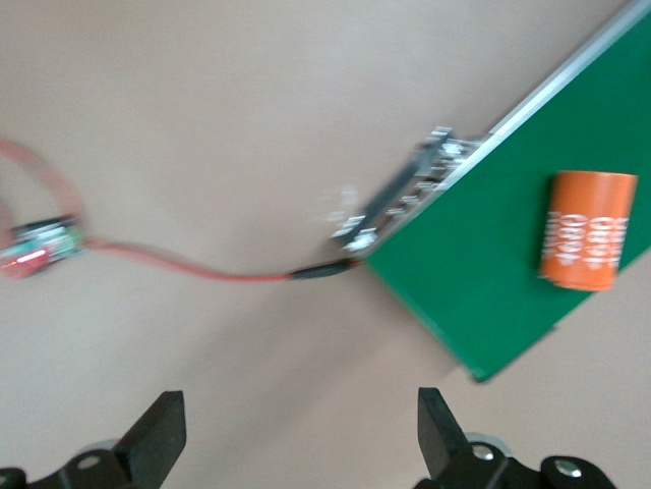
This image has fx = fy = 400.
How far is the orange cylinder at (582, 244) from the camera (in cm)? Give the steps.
True size ≈ 8.4 cm
Endpoints: (575, 288), (596, 172)
Apparent size = √((596 − 575)² + (288 − 172)²) = 118 px
Depth = focal length × true size ÷ apparent size = 400 × 8.4 ÷ 118 = 28.5 cm
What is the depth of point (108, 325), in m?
0.376
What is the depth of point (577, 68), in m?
0.270
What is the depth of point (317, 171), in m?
0.350
